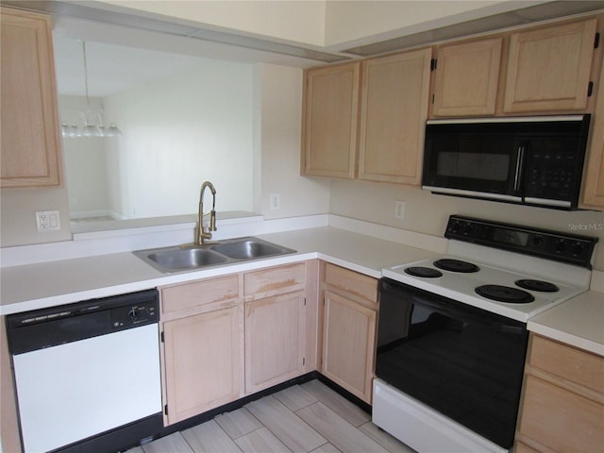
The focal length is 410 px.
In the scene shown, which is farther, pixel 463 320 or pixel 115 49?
pixel 115 49

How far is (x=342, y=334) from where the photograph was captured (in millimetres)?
2496

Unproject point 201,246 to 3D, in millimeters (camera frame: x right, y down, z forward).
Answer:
(-636, 128, 2600)

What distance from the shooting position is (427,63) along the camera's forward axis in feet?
7.16

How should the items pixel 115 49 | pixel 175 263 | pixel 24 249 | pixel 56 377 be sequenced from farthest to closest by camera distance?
pixel 115 49
pixel 175 263
pixel 24 249
pixel 56 377

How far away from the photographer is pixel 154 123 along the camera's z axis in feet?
20.8

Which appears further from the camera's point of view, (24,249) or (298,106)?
(298,106)

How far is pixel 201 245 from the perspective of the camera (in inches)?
103

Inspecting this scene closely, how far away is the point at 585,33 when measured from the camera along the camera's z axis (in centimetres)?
162

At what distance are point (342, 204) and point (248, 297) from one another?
4.16 feet

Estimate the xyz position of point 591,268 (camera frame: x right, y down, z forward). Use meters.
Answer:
(1.34, 0.19, 1.90)

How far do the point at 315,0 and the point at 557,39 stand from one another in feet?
4.25

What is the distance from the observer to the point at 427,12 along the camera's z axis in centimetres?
187

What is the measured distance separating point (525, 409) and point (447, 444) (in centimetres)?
45

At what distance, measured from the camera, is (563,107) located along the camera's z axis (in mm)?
1694

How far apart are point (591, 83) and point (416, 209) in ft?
4.03

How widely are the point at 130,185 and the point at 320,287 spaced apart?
252 inches

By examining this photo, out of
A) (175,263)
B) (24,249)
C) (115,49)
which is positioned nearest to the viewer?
(24,249)

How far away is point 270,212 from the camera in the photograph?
3066 mm

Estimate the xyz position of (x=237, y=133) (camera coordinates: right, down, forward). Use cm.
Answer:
(-65, -93, 410)

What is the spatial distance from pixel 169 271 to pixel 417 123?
5.07 feet

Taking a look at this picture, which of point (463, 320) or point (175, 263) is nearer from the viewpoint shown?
point (463, 320)

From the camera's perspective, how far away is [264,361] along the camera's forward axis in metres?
2.46
